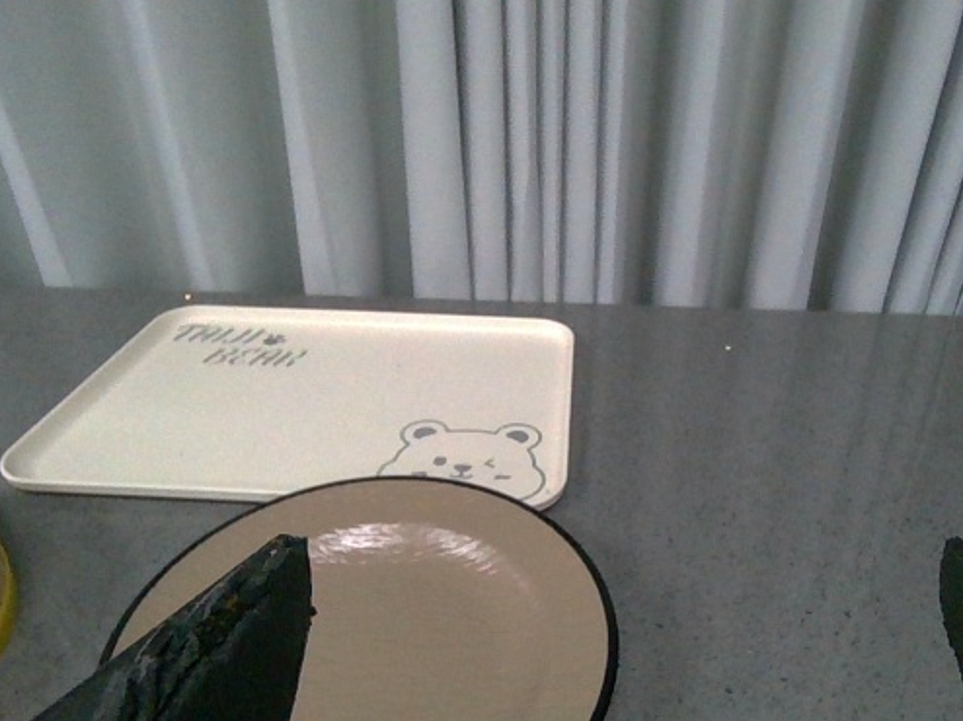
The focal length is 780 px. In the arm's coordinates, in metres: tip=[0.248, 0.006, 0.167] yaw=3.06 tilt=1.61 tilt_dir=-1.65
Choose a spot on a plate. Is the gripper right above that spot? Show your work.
Plate: pixel (457, 684)
Where the gripper would land: below the image
Offset right in the image ≈ -0.053 m
Offset up in the image ≈ 0.172 m
Image right, in the arm's axes = (cos(yaw), sin(yaw)) = (cos(3.06), sin(3.06)) = (-0.997, 0.082)
Image up, in the arm's axes = (-sin(yaw), cos(yaw)) = (-0.082, -0.997)
Move = offset right * image right + offset up * image up = -0.053 * (-0.997, 0.082) + 0.172 * (-0.082, -0.997) = (0.039, -0.176) m
New position = tip + move = (0.248, 0.006) + (0.039, -0.176) = (0.287, -0.170) m
Distance to move = sqrt(0.039^2 + (-0.176)^2) = 0.180 m
Lined up (within 0.02 m)? 0.180 >= 0.02, so no
